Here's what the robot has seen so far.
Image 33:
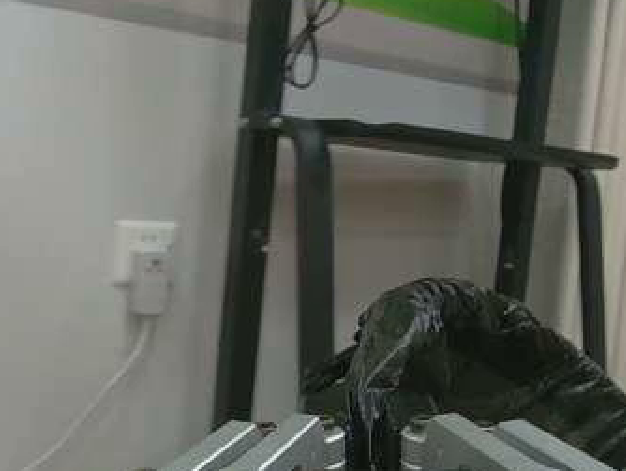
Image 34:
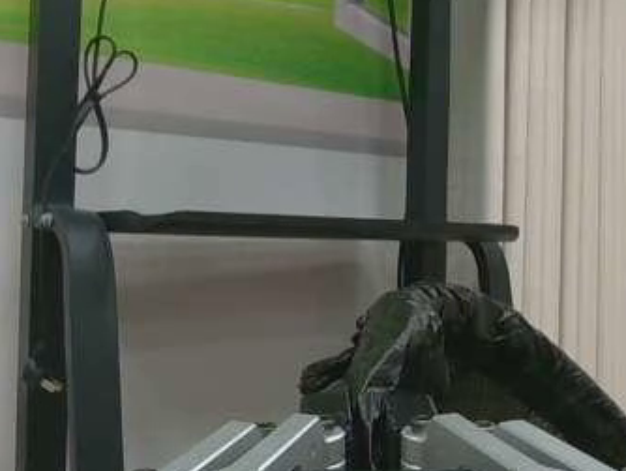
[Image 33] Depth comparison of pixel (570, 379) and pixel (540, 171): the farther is pixel (540, 171).
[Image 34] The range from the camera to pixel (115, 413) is 61.9cm.
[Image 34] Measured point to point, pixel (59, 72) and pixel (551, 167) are 73.8cm apart.
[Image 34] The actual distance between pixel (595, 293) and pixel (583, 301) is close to 2.8cm.
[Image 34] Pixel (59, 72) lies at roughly 72.7cm from the camera.
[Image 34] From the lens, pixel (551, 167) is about 112.9cm away.
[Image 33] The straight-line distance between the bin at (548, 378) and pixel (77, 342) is 78.1cm.
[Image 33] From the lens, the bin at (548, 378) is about 30.5cm away.
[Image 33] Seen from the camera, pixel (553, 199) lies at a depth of 129.1cm.
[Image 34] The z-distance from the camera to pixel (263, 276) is 102.2cm.
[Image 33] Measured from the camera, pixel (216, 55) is 102.0cm away.
